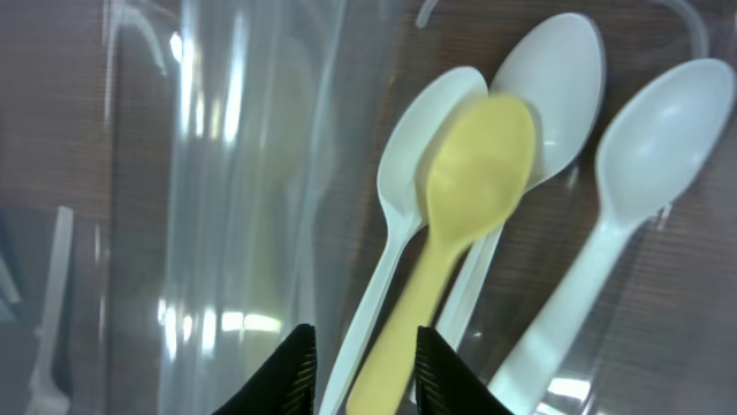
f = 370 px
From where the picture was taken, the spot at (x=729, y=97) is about 5.0 inches away.
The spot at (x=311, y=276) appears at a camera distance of 7.0 inches.
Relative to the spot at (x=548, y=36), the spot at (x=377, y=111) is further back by 1.4 inches.
